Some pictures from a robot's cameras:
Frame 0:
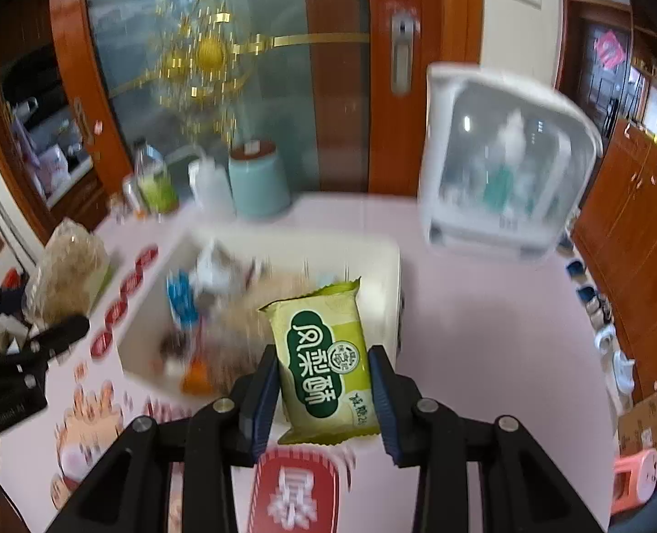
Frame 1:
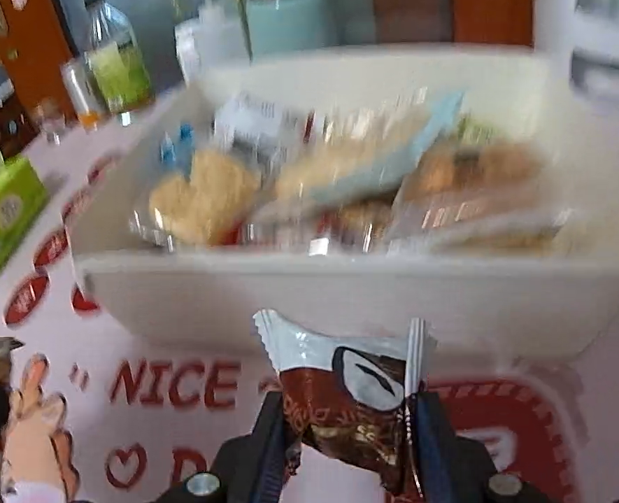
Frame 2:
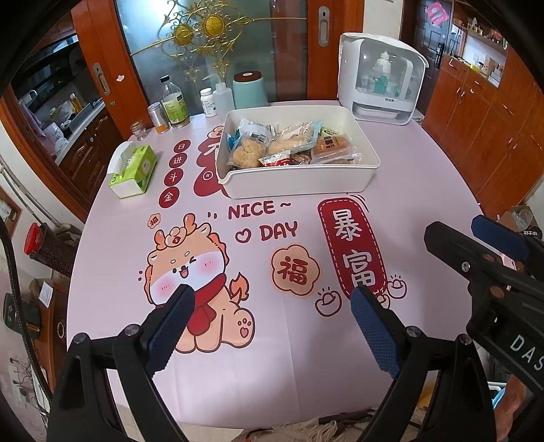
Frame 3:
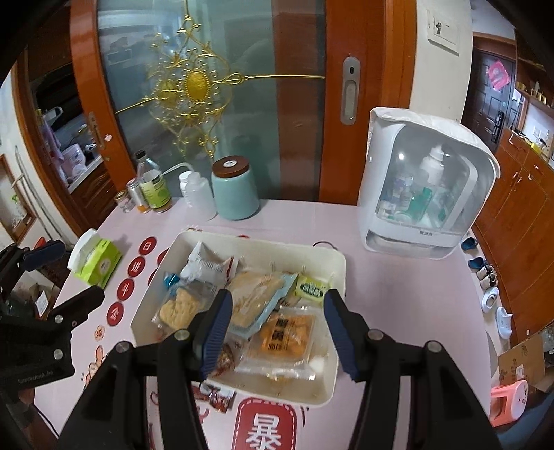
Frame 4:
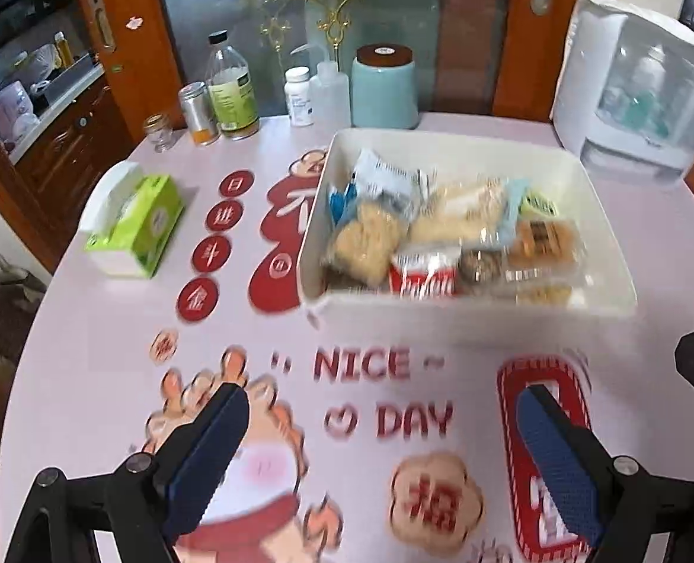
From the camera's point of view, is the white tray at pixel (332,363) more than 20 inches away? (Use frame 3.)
No
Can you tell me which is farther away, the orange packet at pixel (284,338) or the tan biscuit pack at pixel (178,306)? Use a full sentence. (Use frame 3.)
Of the orange packet at pixel (284,338) and the tan biscuit pack at pixel (178,306), the one with the larger depth is the tan biscuit pack.
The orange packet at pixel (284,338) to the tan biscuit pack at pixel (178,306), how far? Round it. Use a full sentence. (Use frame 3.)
The orange packet at pixel (284,338) and the tan biscuit pack at pixel (178,306) sit about 7 inches from each other.
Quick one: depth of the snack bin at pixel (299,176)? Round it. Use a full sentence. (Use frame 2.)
Looking through the camera, the snack bin at pixel (299,176) is about 14 inches away.
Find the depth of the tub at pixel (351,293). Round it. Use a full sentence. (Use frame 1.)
The estimated depth of the tub at pixel (351,293) from the camera is 7 inches.
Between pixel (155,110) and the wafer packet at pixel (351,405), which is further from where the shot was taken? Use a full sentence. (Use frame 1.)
Of the wafer packet at pixel (351,405) and pixel (155,110), the more remote from the camera is pixel (155,110).
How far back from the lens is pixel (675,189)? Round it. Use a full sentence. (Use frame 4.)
Relative to the camera, pixel (675,189) sits at a depth of 18 inches.
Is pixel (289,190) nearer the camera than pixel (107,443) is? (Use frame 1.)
No
